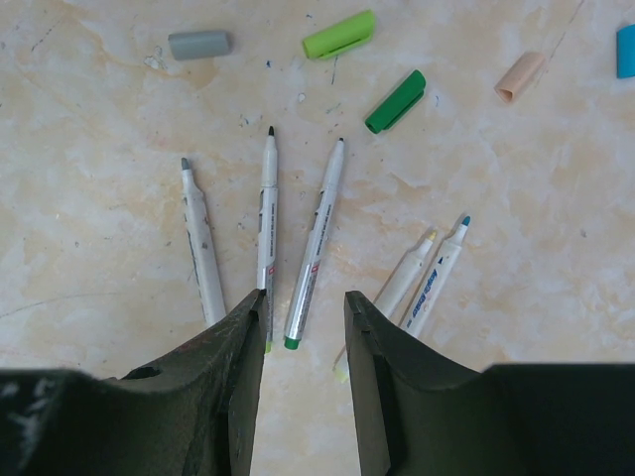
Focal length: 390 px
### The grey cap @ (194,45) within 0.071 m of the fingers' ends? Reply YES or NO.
NO

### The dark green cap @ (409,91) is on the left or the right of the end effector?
right

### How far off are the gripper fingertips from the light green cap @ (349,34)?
0.152 m

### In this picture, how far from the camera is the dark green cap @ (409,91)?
0.225 m

